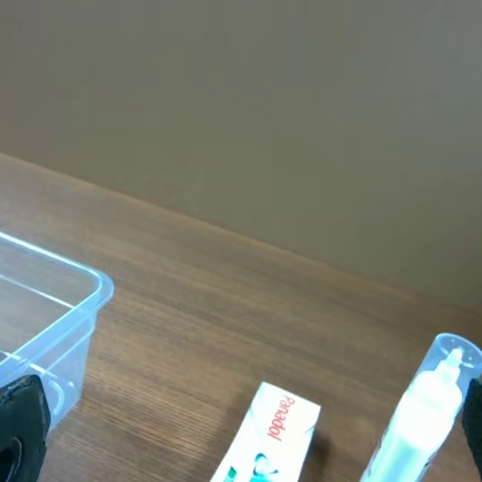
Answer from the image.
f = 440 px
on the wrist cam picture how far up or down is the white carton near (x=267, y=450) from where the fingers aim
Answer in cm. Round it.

Down: 17 cm.

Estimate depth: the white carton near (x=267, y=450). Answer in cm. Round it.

29 cm.

